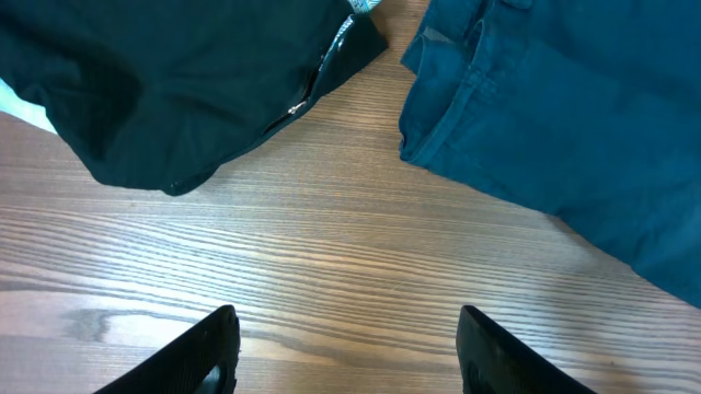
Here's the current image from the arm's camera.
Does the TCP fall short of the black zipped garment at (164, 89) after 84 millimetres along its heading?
Yes
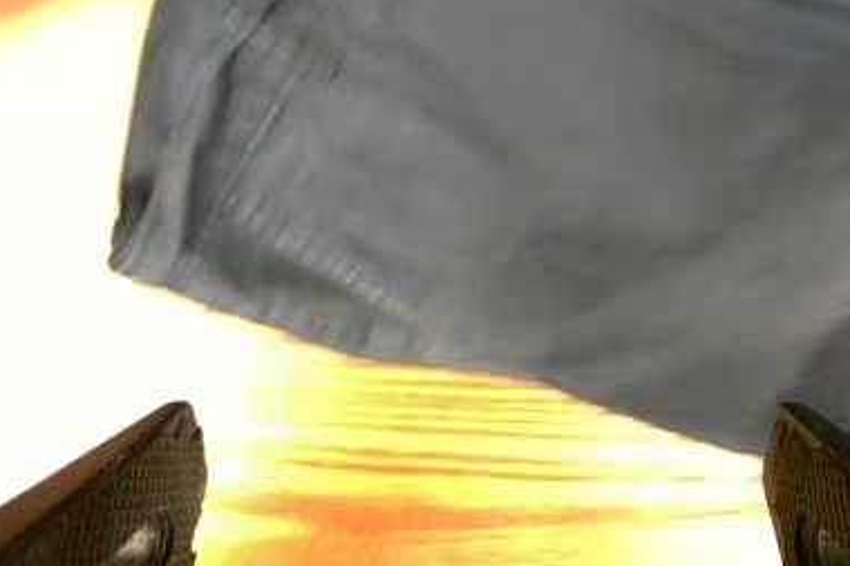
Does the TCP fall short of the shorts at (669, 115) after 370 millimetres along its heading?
No
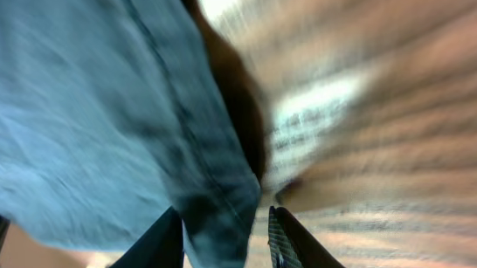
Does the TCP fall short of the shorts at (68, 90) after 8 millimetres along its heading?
Yes
